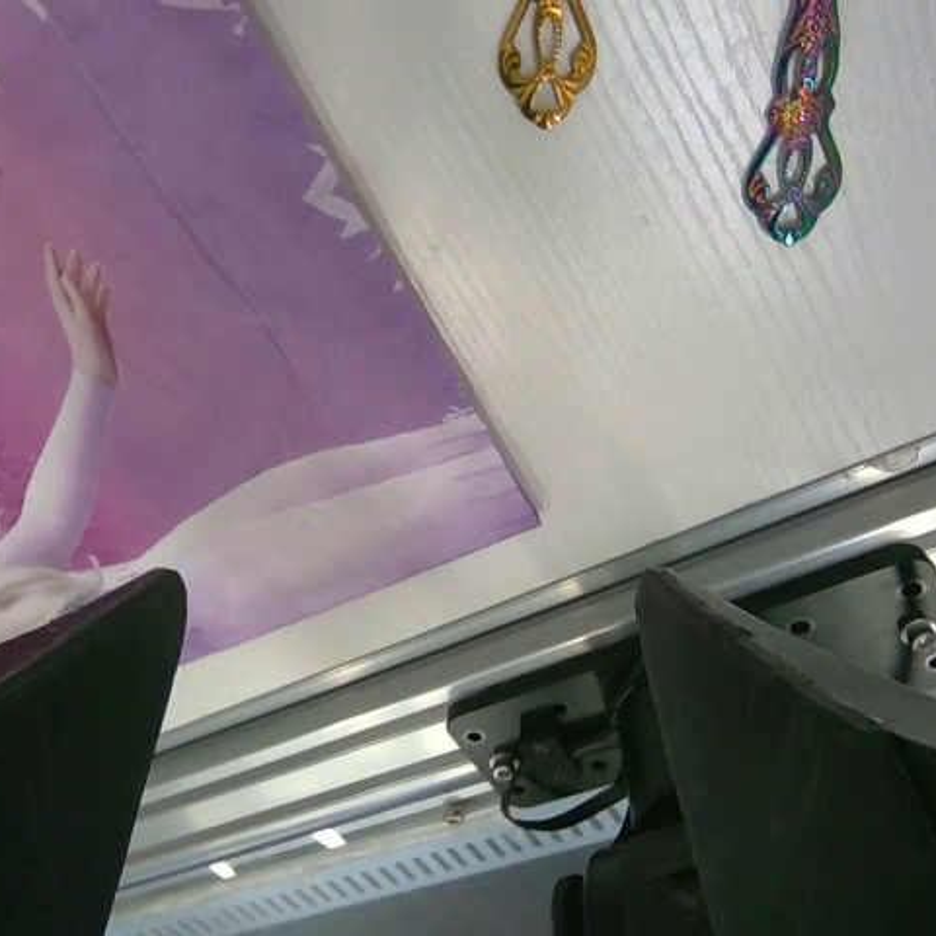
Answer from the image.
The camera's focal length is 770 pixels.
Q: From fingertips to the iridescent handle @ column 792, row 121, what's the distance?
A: 164 millimeters, roughly.
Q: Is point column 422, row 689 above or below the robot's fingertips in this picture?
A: In the picture, point column 422, row 689 is below the robot's fingertips.
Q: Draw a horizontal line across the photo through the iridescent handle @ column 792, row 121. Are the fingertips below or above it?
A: In the photo, the fingertips are below the iridescent handle @ column 792, row 121.
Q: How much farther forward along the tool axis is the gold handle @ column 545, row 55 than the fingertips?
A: Approx. 132 millimeters.
